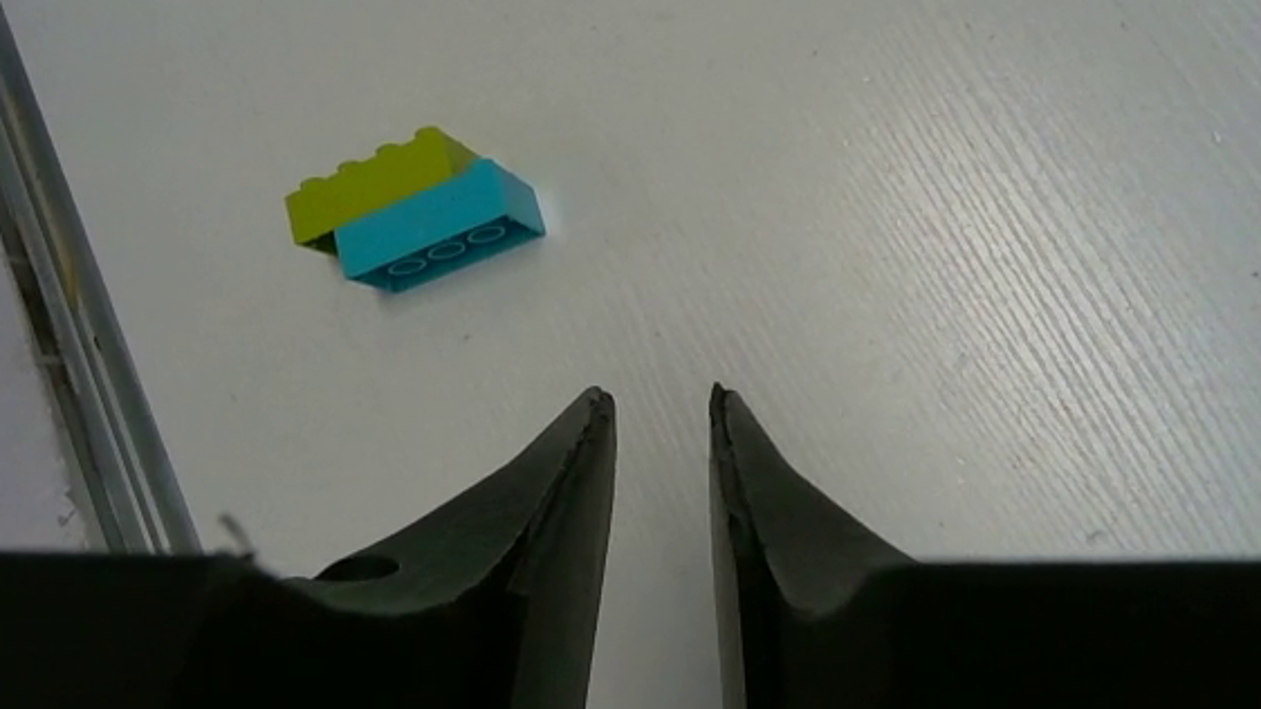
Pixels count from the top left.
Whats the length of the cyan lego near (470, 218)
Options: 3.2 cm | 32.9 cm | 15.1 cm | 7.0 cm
7.0 cm

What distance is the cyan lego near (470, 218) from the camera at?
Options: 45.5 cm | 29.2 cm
29.2 cm

